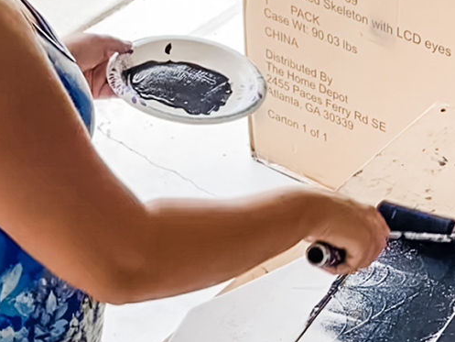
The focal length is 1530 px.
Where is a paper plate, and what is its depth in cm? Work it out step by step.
Pixel: (195, 55)
Endpoints: (109, 65), (265, 87)
Apparent size = √((265 - 109)² + (87 - 65)²) = 158 px
Real size ≈ 21.5 cm
Depth = focal length × real size / apparent size = 1530 × 21.5 / 158 = 208.2 cm
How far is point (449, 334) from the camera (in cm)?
154.2
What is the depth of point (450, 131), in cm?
179.3
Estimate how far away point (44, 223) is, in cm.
126.2
